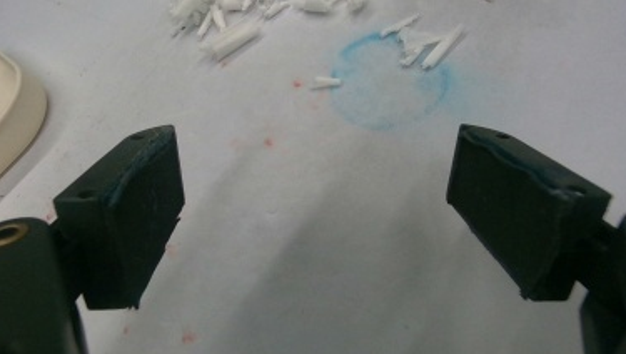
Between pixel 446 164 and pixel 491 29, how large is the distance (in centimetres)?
6.2

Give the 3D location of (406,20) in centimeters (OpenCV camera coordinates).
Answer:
(3.9, -6.6, 15.3)

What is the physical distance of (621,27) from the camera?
129 mm

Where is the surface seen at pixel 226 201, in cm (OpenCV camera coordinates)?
(-3.3, 0.9, 13.6)

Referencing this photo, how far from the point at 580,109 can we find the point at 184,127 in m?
0.148

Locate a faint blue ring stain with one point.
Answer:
[394,84]

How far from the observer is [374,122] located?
0.136 m

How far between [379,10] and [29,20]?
0.243 m

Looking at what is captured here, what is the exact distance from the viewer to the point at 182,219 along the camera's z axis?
137 millimetres

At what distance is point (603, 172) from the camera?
110 millimetres

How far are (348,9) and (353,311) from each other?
13.0 cm

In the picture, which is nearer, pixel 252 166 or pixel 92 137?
pixel 252 166

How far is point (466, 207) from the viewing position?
0.097 meters

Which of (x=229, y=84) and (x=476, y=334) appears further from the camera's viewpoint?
(x=229, y=84)

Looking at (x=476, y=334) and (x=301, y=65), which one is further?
(x=301, y=65)

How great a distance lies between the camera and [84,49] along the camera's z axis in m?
0.206

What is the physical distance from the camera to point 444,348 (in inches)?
3.93

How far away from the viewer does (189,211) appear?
0.138 m
